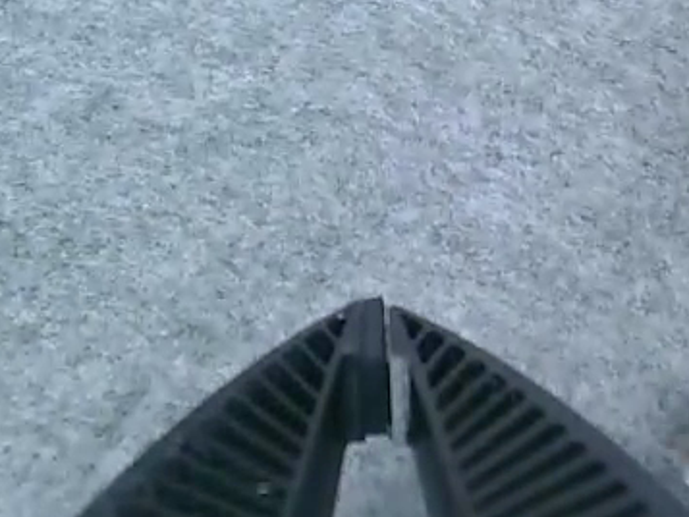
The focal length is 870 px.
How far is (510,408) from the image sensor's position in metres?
0.109

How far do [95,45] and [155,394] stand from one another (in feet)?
0.352

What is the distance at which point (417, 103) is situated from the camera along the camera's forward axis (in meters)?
0.268

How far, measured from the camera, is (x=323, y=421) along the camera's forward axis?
4.32 inches

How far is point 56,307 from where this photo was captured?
0.688ft

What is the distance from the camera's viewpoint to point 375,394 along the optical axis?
0.122 meters

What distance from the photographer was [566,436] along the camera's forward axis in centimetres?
10.0

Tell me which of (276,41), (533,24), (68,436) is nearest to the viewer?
(68,436)

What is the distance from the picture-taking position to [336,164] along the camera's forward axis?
24.8 cm

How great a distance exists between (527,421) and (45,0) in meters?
0.210

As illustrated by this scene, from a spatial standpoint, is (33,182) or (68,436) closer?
(68,436)

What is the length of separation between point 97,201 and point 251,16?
0.275 ft

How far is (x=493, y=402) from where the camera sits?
0.108 meters

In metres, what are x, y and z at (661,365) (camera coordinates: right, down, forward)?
(0.087, 0.030, 0.235)

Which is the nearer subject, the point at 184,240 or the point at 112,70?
the point at 184,240

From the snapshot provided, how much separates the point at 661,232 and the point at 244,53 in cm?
13.9

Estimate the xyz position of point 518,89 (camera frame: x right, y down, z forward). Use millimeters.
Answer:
(58, -56, 282)

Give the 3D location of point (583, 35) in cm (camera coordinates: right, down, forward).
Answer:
(8.7, -8.1, 30.5)

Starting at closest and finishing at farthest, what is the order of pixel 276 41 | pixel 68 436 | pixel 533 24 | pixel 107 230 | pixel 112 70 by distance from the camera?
pixel 68 436, pixel 107 230, pixel 112 70, pixel 276 41, pixel 533 24

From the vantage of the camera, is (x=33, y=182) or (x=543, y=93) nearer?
(x=33, y=182)

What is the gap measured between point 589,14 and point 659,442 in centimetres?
16.6

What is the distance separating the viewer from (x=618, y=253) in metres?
0.253

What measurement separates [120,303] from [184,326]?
0.016 meters
